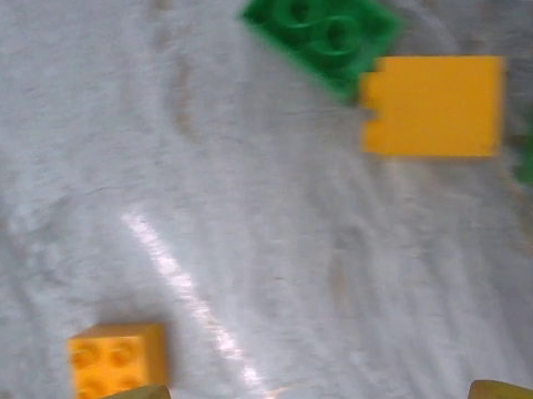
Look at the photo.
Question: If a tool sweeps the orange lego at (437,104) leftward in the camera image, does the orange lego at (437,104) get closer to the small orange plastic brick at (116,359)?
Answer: yes

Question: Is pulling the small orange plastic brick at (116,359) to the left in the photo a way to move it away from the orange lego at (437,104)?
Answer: yes

